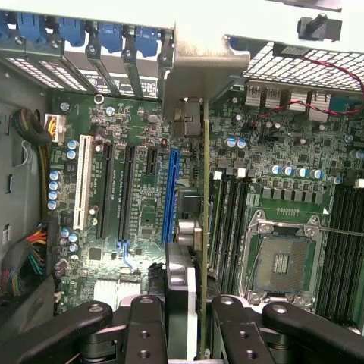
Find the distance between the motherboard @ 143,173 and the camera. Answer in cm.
That's 27.9cm.
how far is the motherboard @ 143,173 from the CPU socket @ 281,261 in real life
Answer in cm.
I'd say 15.9cm.
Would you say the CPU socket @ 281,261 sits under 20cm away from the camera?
Nope.
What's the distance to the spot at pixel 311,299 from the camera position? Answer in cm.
Approximately 30.2cm.
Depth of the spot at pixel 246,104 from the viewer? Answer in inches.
Around 10.6in.
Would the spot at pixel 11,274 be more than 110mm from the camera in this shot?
Yep.
